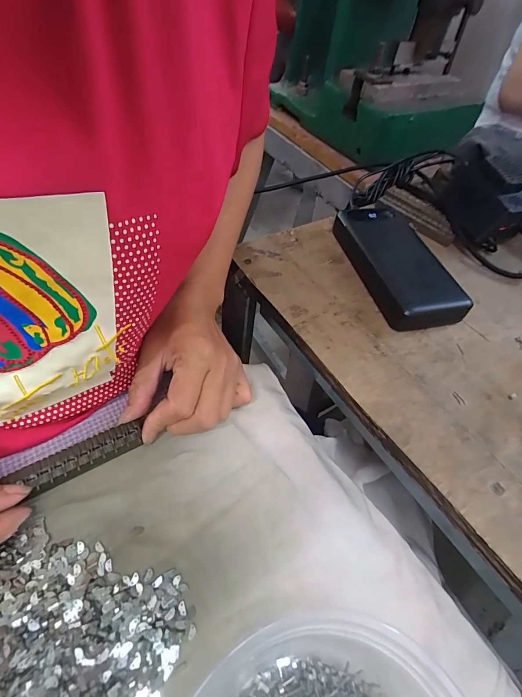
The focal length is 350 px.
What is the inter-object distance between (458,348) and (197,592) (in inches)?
10.62

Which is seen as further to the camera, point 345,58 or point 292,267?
point 345,58

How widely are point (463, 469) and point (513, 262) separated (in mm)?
300

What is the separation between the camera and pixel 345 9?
545 millimetres

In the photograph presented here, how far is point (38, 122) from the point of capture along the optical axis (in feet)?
0.42

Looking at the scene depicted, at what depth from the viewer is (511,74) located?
81.1 centimetres

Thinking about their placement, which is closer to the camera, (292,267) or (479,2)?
(292,267)

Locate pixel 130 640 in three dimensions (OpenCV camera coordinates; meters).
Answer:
(-0.067, 0.150, 0.178)

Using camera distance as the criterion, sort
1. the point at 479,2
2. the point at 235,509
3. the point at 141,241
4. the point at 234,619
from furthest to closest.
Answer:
the point at 479,2 > the point at 235,509 > the point at 234,619 > the point at 141,241

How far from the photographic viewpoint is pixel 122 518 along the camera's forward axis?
0.22 metres

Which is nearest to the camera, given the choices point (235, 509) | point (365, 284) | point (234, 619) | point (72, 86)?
point (72, 86)

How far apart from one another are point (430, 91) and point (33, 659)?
0.81 m

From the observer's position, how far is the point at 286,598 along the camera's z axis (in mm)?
199

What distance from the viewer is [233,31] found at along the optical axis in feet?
0.63

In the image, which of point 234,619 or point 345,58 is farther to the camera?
point 345,58

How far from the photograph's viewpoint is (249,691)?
0.17 meters

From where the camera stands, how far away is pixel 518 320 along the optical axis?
0.33 meters

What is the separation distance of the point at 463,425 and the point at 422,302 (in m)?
0.10

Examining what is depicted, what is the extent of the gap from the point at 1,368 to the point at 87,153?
124mm

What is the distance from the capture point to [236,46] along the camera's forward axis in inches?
7.79

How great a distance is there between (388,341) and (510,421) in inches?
4.12

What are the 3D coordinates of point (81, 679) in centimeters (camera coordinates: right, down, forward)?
(-8.5, 15.8, 16.5)

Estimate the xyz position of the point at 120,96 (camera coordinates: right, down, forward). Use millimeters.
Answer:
(-58, -104, 143)
